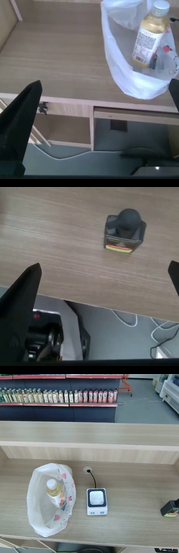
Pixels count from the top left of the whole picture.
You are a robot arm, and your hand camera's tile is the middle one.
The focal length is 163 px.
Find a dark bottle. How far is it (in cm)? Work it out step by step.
Location: (124, 231)
Edge pixels: (105, 226), (144, 233)
Apparent size = √((144 − 105)² + (233 − 226)²) = 40 px
Actual size ≈ 6.1 cm
Distance from the camera = focal length × actual size ÷ apparent size = 163 × 6.1 ÷ 40 = 24.9 cm
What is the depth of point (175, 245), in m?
0.352
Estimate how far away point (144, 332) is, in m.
1.065
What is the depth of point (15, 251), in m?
0.369
